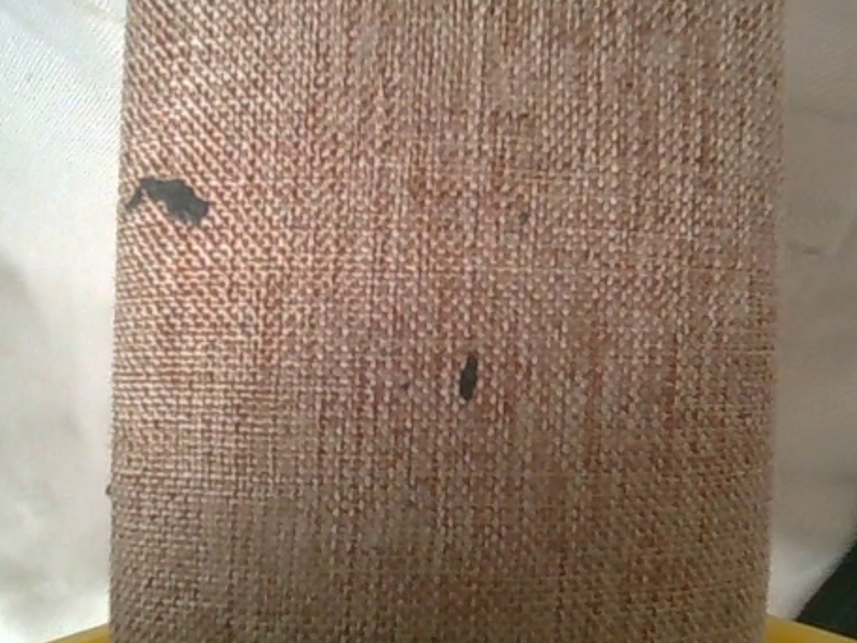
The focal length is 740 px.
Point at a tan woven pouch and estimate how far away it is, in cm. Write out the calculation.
Position in the image: (446, 328)
Opposite edges: (117, 364), (771, 366)
Apparent span = sqrt((771 - 117)^2 + (366 - 364)^2) = 654 px
Physical span: about 5.8 cm
Depth = focal length * physical span / apparent span = 740 * 5.8 / 654 = 6.6 cm
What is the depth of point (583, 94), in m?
0.06
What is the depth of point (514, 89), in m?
0.06
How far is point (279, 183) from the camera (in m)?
0.06
